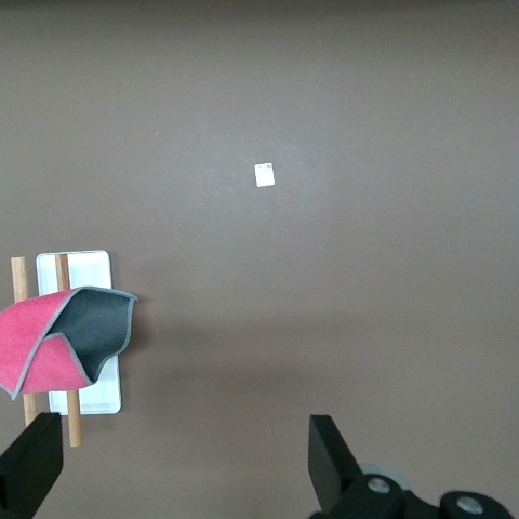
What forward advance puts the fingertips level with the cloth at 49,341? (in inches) 12 in in the pointing direction.
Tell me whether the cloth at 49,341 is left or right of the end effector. Left, judging by the image.
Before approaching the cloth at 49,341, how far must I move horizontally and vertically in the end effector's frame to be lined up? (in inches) You'd move 7 in left and 2 in down.
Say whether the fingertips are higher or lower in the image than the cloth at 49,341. The fingertips are lower in the image.
